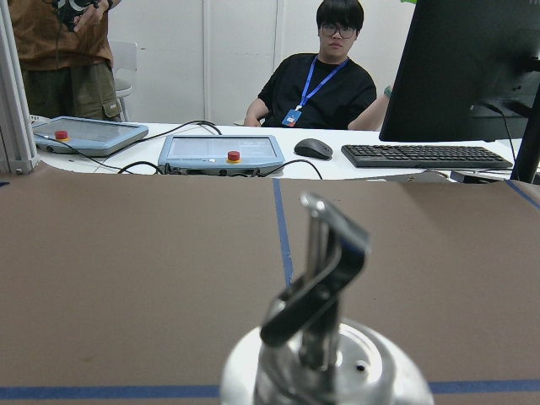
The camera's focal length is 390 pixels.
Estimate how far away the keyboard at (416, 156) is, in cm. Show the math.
True span ≈ 43.8 cm
Endpoints: (345, 155), (503, 158)
Apparent span = √((503 - 345)² + (158 - 155)²) = 158 px
Distance = focal length × true span / apparent span = 390 × 43.8 / 158 = 108.1 cm
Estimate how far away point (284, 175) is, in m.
0.93
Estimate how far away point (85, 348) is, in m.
0.31
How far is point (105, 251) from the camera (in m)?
0.43
